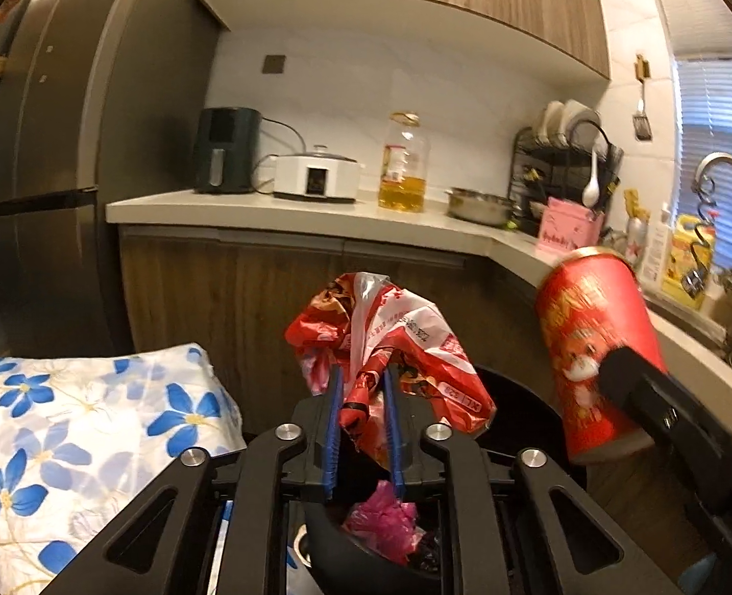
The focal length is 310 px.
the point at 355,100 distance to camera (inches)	40.8
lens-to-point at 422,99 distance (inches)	41.2
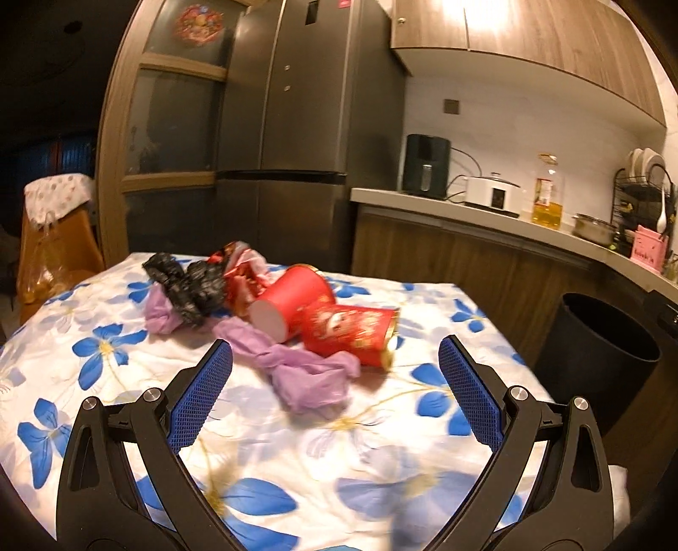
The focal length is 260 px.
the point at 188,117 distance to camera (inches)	38.4
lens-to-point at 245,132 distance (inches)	38.3
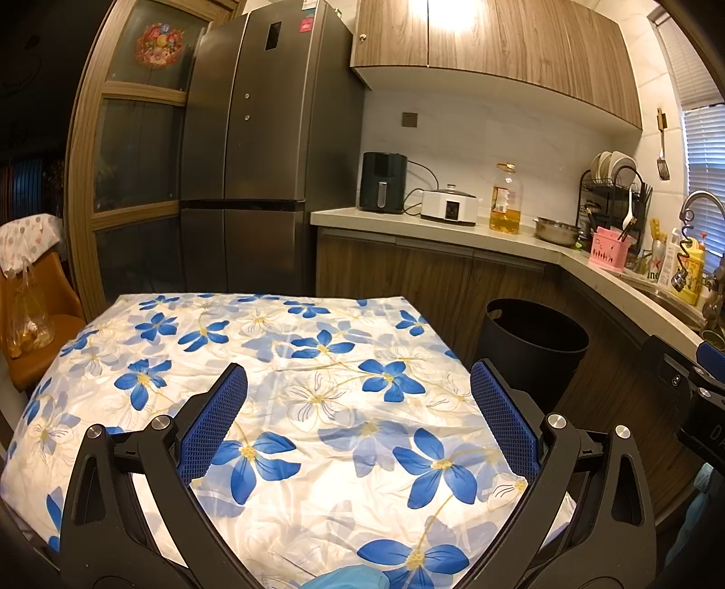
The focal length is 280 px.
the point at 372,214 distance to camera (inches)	45.6
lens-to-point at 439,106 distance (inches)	49.2
